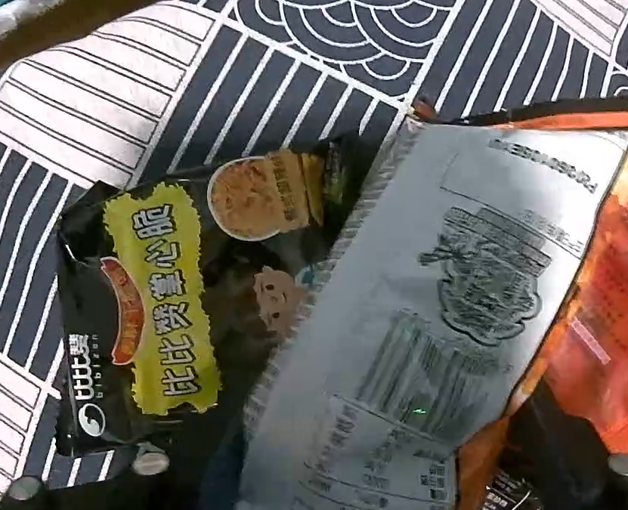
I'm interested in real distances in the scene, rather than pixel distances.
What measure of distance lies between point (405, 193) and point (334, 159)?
4.9cm

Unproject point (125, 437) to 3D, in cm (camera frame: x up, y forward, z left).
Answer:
(-5.3, 12.1, 5.7)

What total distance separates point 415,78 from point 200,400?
0.421 ft

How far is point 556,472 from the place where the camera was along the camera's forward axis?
0.225ft

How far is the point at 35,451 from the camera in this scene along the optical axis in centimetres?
13.6

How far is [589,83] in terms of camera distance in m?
0.159

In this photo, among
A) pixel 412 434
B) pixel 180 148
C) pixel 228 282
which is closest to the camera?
pixel 412 434

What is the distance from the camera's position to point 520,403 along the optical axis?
8.3 centimetres

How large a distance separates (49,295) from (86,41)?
9.2cm

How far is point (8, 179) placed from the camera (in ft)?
0.474

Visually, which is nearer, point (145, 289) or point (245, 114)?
point (145, 289)

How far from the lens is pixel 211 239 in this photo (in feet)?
0.416

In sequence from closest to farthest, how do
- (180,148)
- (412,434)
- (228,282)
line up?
(412,434) → (228,282) → (180,148)

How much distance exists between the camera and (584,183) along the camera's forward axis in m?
0.081

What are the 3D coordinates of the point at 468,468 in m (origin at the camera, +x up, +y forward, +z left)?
(-0.041, 0.079, -0.029)

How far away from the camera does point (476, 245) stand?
0.086 metres

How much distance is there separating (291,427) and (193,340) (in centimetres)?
4.9

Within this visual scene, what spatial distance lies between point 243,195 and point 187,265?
0.98 inches

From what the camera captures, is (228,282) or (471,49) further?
(471,49)

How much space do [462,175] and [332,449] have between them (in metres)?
0.061

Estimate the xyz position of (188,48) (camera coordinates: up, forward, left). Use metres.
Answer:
(0.072, 0.149, 0.046)

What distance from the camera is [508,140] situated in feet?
0.295

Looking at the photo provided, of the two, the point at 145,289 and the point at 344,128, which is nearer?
the point at 145,289
